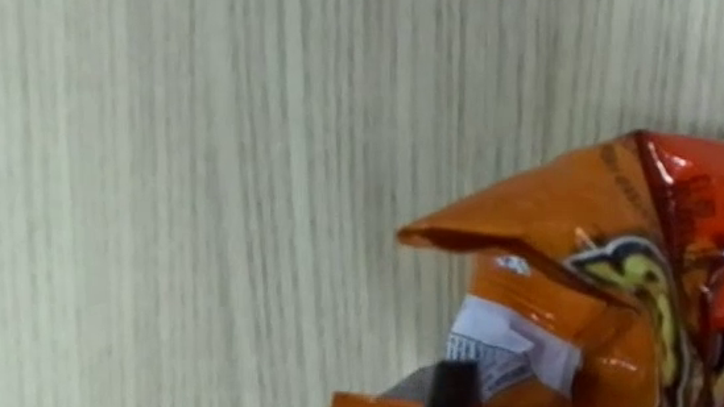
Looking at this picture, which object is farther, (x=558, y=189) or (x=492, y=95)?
(x=492, y=95)

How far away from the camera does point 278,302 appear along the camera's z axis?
224mm

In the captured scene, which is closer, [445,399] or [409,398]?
[445,399]

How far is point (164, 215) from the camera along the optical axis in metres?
0.225

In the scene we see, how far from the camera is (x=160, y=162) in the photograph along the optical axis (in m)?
0.223

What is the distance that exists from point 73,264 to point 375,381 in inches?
2.79

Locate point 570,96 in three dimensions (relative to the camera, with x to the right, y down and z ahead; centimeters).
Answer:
(4.5, -2.3, 20.7)

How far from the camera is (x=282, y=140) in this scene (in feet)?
0.716

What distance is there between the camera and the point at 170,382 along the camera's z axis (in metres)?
0.231

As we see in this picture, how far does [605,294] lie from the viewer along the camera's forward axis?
0.165 metres

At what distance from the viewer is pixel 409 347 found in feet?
0.725

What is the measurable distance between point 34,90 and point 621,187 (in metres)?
0.127

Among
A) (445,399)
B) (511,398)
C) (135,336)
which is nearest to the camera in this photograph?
(445,399)

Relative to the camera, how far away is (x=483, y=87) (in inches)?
8.27

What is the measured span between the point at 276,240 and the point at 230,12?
0.160 feet

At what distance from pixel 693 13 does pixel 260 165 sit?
9.9 centimetres

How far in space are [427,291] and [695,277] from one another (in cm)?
6.9

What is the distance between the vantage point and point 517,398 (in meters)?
0.165

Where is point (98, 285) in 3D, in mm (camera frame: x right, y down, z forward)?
(-57, 19, 230)

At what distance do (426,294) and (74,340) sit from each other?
0.262ft

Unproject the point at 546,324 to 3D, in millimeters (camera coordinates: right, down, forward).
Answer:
(32, 21, 166)

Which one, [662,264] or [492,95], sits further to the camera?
[492,95]

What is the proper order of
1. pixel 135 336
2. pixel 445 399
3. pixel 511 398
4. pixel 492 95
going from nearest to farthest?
pixel 445 399, pixel 511 398, pixel 492 95, pixel 135 336
